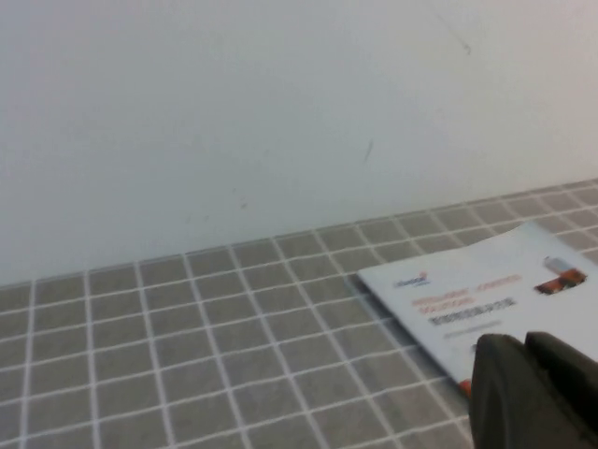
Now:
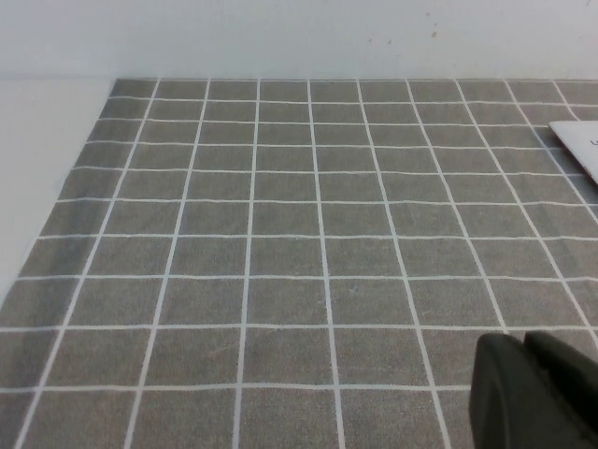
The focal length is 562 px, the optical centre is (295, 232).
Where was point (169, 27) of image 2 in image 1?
out of view
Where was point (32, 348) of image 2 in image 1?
out of view
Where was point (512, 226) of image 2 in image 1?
[343, 389]
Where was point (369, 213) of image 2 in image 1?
[215, 406]
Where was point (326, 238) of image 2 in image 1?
[177, 447]
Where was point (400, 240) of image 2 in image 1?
[248, 431]
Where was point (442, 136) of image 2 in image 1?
[270, 301]
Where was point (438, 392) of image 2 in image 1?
out of view
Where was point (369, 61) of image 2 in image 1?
[193, 234]
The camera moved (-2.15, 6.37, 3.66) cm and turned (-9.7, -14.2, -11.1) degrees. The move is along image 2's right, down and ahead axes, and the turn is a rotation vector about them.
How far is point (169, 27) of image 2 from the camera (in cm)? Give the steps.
In image 1: out of view, so can't triangulate
Estimated depth ≈ 52.7 cm
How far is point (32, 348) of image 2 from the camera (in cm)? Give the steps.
In image 1: out of view, so can't triangulate
Estimated depth ≈ 28.9 cm
